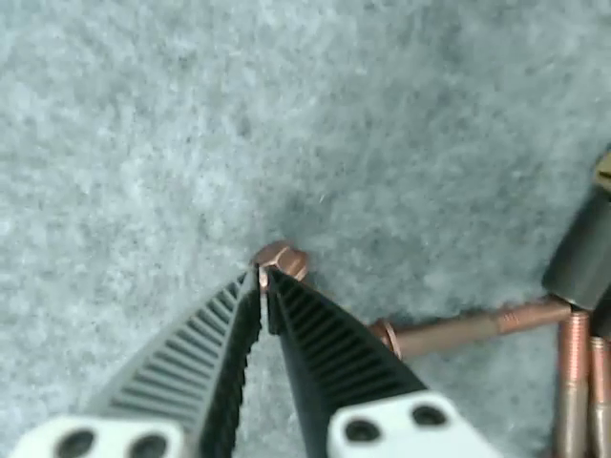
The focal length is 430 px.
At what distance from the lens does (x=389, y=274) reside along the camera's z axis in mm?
146

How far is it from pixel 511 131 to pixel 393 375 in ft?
0.311

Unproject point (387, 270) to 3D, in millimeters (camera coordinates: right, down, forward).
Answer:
(28, 13, 146)

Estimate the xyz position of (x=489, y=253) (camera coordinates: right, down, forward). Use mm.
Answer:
(63, 7, 147)

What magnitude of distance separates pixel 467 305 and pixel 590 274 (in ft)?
0.127

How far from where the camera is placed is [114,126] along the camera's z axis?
131 millimetres

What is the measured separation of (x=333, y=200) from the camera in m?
0.140

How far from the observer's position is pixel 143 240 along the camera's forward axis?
139 millimetres

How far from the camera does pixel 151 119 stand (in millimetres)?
131

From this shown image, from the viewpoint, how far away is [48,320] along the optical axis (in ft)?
0.468

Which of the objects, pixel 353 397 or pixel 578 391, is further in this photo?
pixel 578 391

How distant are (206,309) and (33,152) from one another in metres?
0.077

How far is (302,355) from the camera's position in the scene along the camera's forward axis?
0.311 ft

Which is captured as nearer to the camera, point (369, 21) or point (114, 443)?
point (114, 443)

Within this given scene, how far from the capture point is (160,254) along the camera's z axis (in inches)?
5.53

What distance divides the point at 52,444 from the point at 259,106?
100mm

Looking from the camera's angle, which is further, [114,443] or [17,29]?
[17,29]

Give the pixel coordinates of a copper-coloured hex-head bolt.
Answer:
(280, 260)
